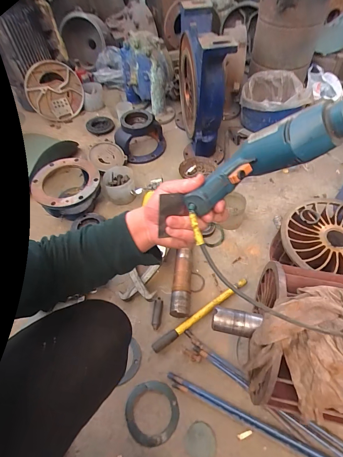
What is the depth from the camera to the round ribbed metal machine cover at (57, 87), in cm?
150.2
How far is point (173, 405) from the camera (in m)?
0.760
